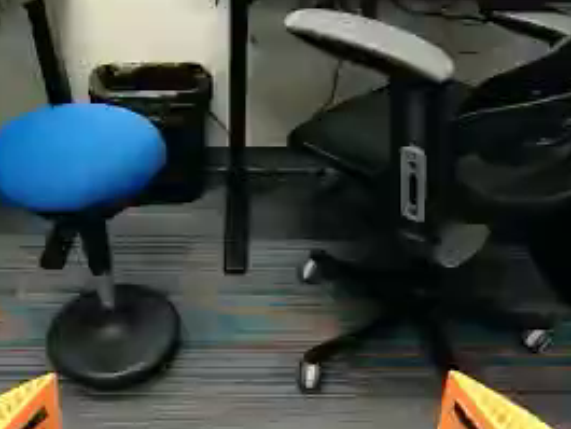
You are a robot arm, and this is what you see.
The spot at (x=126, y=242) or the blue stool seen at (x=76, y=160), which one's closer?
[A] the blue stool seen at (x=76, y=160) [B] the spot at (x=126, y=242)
A
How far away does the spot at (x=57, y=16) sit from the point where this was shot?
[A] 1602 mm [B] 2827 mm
A
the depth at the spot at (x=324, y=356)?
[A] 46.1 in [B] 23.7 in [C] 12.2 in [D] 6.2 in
A
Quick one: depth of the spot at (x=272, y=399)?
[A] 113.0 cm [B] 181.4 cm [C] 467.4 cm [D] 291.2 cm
A
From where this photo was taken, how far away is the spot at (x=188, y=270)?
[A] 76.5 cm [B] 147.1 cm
B
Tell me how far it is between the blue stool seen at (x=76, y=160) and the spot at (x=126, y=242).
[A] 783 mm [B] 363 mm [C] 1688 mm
A
